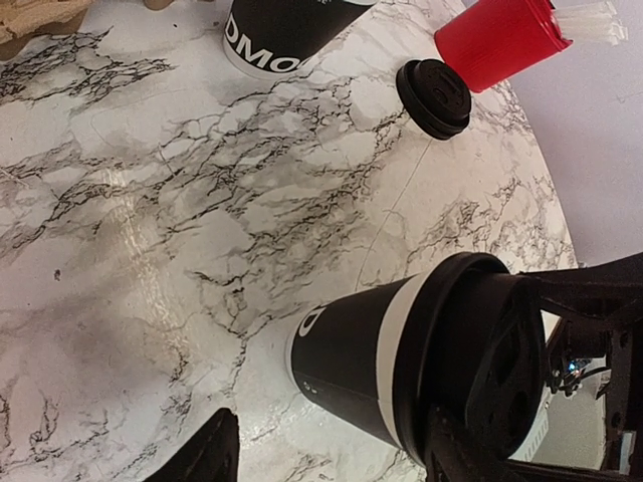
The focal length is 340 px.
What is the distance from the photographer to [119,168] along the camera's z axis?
0.157m

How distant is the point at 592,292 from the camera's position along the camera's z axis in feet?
0.339

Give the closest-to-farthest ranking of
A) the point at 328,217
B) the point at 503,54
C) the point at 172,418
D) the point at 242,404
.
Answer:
the point at 172,418, the point at 242,404, the point at 328,217, the point at 503,54

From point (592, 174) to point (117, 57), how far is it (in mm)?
709

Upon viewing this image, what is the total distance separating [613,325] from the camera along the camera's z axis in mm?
122

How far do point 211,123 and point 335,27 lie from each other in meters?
0.094

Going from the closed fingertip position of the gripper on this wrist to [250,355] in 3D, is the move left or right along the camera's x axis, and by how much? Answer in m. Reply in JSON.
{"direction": "left", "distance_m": 0.044}

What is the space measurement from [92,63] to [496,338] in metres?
0.249

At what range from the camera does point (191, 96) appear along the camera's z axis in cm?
18.6

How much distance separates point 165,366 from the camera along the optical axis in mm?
153

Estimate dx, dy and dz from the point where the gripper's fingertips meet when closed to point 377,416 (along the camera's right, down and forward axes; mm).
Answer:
(16, 5, 14)

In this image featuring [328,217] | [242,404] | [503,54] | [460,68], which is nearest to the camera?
[242,404]

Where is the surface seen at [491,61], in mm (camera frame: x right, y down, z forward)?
(198, -225, 335)

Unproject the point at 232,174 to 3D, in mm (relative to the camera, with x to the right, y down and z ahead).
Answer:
(-57, -44, 193)

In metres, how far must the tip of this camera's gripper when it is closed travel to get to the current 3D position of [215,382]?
0.096

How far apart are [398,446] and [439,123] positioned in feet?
0.916

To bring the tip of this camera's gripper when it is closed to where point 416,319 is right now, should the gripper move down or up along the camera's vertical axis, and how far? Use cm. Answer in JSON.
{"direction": "up", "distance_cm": 3.1}

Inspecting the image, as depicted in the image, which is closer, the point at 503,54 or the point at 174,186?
the point at 174,186

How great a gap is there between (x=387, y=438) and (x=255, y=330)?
0.100 m

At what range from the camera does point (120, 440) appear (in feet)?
0.427

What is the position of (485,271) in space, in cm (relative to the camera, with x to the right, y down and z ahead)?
(5.6, 0.9, 11.1)

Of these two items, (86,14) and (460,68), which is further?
(460,68)

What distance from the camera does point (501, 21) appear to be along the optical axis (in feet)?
0.960

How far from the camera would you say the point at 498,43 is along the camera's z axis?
312 mm

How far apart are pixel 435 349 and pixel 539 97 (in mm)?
641

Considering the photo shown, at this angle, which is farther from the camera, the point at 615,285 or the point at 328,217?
the point at 328,217

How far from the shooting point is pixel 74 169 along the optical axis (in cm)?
14.3
